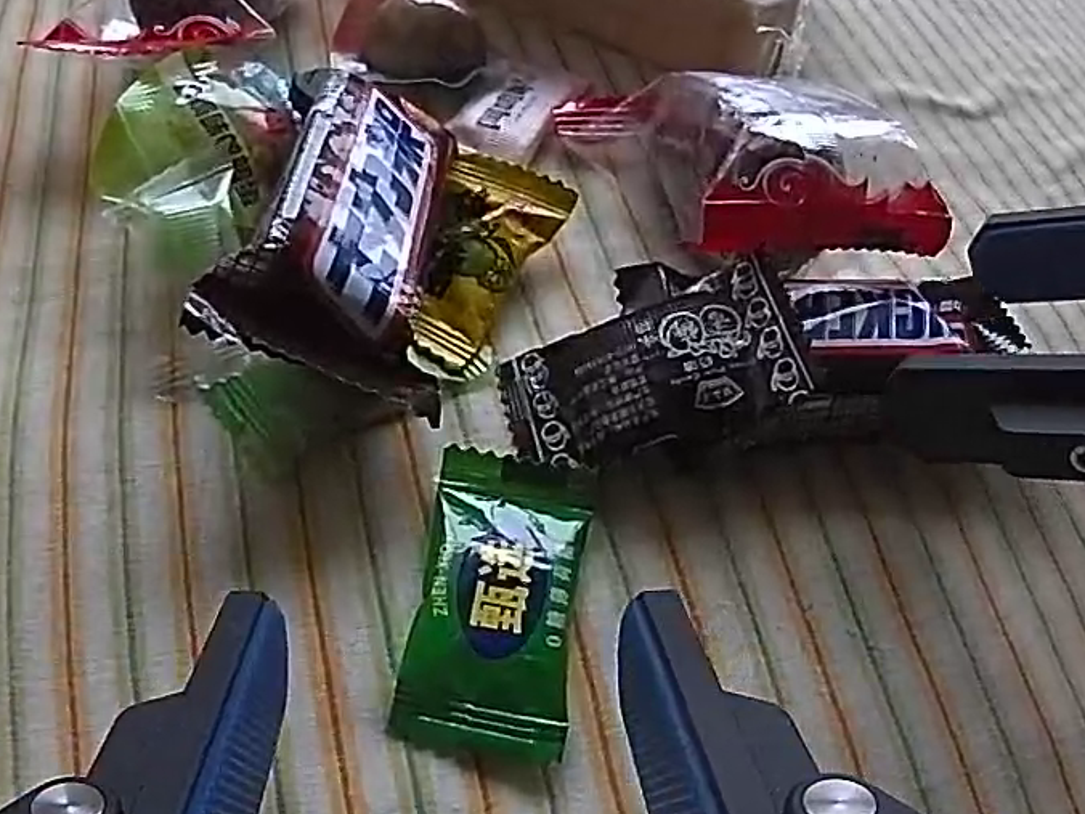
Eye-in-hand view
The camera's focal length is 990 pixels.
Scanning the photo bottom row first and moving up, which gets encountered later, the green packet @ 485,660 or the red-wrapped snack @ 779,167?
the red-wrapped snack
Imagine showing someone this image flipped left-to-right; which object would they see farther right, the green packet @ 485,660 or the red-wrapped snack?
the green packet
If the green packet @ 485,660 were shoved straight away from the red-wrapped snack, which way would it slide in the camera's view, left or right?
left
